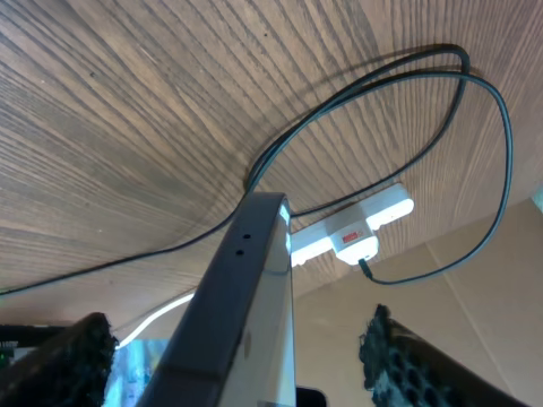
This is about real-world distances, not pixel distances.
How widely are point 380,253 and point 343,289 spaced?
0.132 m

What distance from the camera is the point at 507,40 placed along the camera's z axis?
27.3 centimetres

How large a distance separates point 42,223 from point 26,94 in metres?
0.130

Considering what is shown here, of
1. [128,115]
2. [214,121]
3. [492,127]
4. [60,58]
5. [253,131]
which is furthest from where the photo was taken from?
[492,127]

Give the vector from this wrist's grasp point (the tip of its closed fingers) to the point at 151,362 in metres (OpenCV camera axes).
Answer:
(-0.309, 0.383, 0.844)

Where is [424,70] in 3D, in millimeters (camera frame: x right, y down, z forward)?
(109, -95, 271)

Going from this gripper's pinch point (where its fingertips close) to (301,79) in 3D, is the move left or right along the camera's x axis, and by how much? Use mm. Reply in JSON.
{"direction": "right", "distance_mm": 26}

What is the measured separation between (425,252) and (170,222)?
620mm

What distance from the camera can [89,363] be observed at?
0.080 m

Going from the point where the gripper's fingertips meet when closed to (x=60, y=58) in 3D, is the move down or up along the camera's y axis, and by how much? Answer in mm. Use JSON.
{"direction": "up", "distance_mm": 101}

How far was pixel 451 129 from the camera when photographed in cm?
36.9

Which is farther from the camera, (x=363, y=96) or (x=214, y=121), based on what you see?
(x=363, y=96)

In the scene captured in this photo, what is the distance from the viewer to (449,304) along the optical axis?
746 mm

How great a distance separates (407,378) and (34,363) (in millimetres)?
74

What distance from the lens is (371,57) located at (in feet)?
0.783

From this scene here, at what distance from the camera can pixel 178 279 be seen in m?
0.477

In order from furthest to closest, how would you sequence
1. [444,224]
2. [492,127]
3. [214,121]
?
1. [444,224]
2. [492,127]
3. [214,121]

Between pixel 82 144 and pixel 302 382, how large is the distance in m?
0.729

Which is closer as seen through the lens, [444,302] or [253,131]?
[253,131]

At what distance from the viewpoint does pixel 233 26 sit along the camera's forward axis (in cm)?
18.2

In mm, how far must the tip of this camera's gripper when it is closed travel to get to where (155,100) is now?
155

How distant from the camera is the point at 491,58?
28.6cm

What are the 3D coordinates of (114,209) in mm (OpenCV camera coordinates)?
(-126, 5, 286)

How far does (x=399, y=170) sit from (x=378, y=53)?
0.647ft

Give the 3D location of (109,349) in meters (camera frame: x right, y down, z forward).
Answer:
(-0.042, 0.038, 0.093)

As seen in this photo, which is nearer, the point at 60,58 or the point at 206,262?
the point at 60,58

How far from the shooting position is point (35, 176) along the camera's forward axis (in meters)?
0.223
